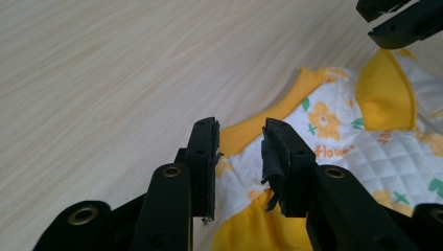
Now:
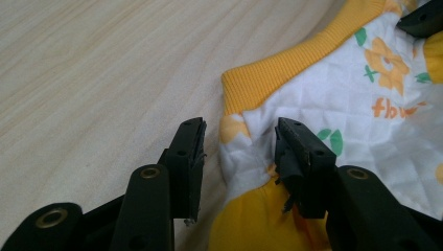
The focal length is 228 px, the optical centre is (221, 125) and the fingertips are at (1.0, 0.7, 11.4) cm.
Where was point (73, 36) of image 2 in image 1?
[115, 104]
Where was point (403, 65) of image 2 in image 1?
[336, 120]
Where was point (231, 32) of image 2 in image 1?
[226, 101]
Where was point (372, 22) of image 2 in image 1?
[313, 92]
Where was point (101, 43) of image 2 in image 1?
[135, 109]
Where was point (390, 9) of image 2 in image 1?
[326, 81]
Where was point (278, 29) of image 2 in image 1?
[259, 98]
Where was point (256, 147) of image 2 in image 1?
[239, 179]
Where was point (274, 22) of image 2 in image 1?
[256, 93]
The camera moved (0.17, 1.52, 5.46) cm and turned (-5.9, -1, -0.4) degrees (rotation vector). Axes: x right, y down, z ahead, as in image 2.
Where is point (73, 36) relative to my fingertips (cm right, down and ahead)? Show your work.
Same point in image 1: (115, 104)
Lens distortion: small
Without the rotation = (115, 104) rotated by (5.9, 1, 0.4) degrees = (118, 80)
Disparity in x = 118 - 73 = 45 px
Pixels from centre = 118 - 221 = -103 px
Depth = (focal length * move right - pixels from centre * move ahead) / disparity = (228 * 0.17 - (-103) * 5.46) / 45 = (38.76 - (-562.38)) / 45 = 601.14 / 45 = 13.4 cm
Right of the camera = (x - centre x) * depth / focal length = (73 - 221) * 13.4 / 228 = -8.7 cm
Down from the camera = (y - centre y) * depth / focal length = (36 - 125) * 13.4 / 228 = -5.2 cm
Offset = (right, down, depth) - fingertips = (-8.7, -5.2, 13.4) - (1.0, 0.7, 11.4) = (-9.7, -5.9, 2.0) cm
Would the fingertips close on that exact spot? no
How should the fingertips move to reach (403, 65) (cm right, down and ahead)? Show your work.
Same point in image 1: (336, 120)
Lens distortion: small
Without the rotation = (336, 120) rotated by (5.9, 1, 0.4) degrees = (342, 97)
Disparity in x = 342 - 403 = -61 px
Pixels from centre = 342 - 221 = 121 px
Depth = (focal length * move right - pixels from centre * move ahead) / disparity = (228 * 0.17 - 121 * 5.46) / (-61) = (38.76 - 660.66) / (-61) = -621.9 / (-61) = 10.2 cm
Right of the camera ~ 8.3 cm
Down from the camera ~ -2.7 cm
Offset = (right, down, depth) - fingertips = (8.3, -2.7, 10.2) - (1.0, 0.7, 11.4) = (7.3, -3.4, -1.2) cm
Would the fingertips close on that exact spot? no
